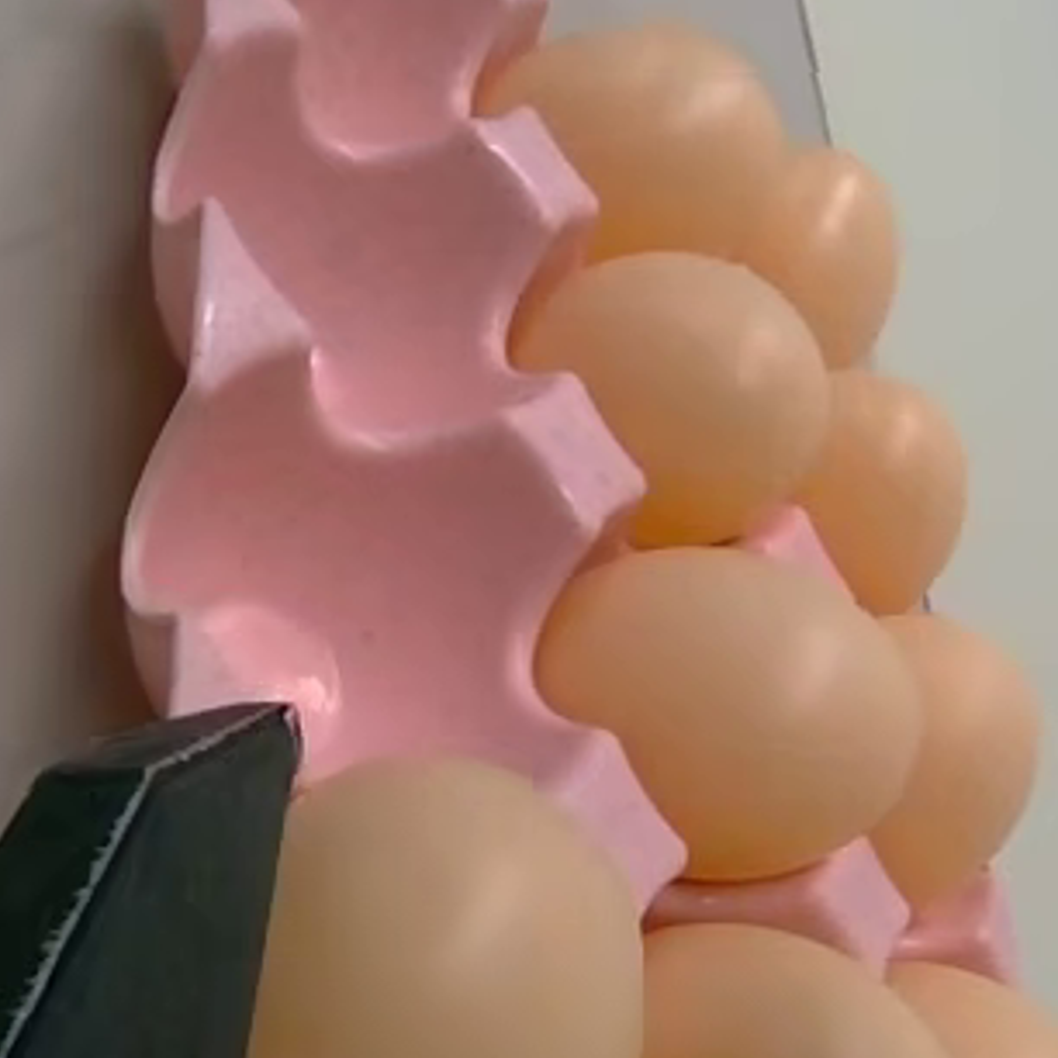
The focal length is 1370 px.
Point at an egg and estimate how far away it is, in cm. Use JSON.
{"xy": [755, 696], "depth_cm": 14.4}
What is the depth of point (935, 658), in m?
0.182
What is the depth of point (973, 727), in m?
0.179
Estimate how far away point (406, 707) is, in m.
0.140
